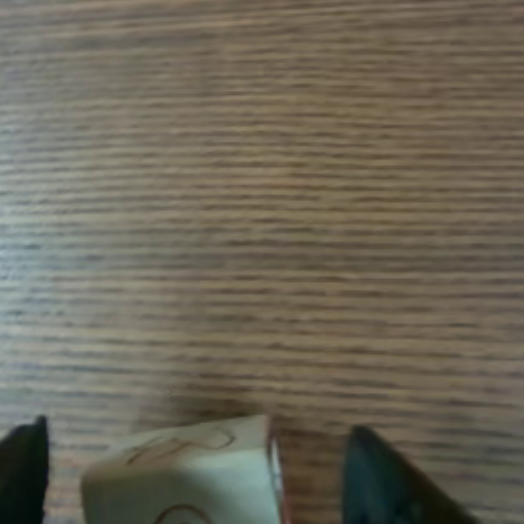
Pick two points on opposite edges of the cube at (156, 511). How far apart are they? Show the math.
Real span ≈ 2.8 cm
Opposite edges: (87, 522), (282, 494)
Span in pixels = √((282 − 87)² + (522 − 494)²) = 197 px
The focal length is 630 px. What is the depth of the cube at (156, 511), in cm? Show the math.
Depth = focal length × real span / span in pixels = 630 × 2.8 / 197 = 9.0 cm
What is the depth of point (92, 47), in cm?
13.9
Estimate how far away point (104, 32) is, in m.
0.139
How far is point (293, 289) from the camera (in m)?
0.127
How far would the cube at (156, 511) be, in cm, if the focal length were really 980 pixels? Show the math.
Depth = focal length × real span / span in pixels = 980 × 2.8 / 197 = 13.9 cm
